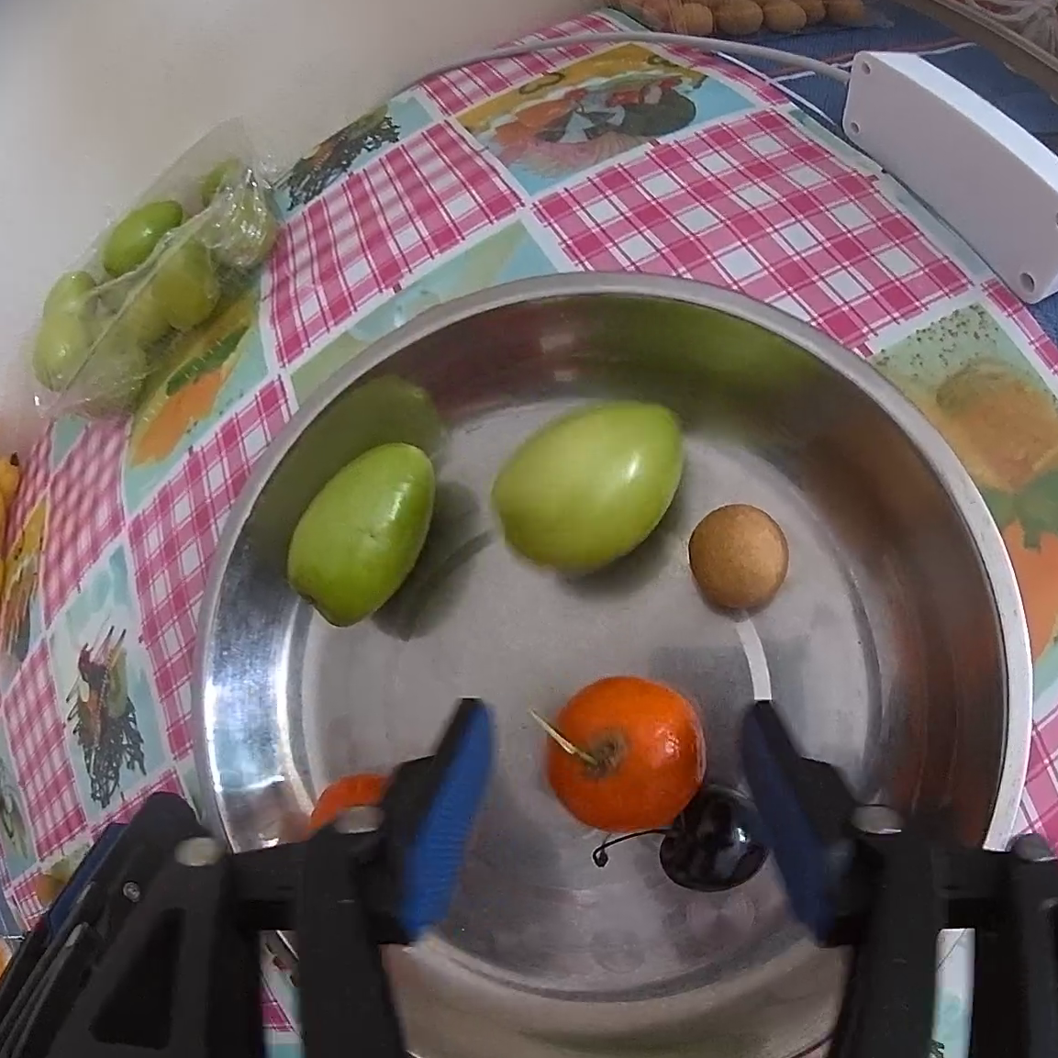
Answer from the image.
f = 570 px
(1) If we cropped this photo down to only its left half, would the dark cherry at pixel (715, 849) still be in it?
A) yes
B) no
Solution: B) no
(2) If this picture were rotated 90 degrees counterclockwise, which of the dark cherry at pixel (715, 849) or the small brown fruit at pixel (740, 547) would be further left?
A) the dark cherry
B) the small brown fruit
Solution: B) the small brown fruit
